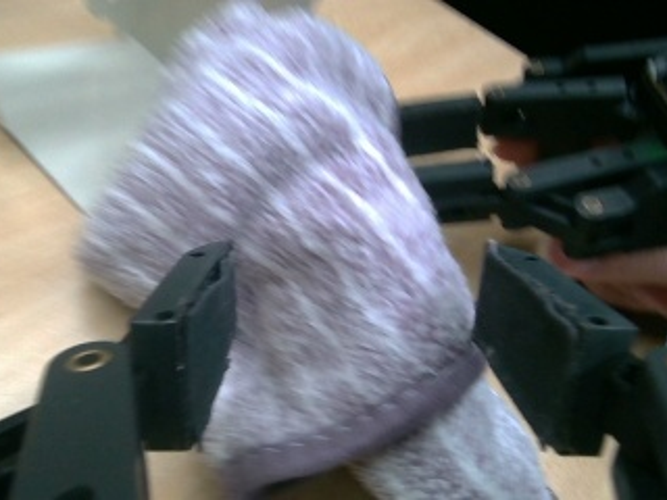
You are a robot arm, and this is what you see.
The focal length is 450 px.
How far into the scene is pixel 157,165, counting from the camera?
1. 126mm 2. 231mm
1. 126mm
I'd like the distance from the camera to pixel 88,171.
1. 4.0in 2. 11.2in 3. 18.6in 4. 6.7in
4. 6.7in
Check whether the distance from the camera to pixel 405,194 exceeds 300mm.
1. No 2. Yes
1. No
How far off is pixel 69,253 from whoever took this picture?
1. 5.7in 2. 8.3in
1. 5.7in
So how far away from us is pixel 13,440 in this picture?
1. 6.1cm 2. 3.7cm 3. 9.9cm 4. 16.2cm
1. 6.1cm
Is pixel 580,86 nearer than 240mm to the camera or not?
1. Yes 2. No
1. Yes
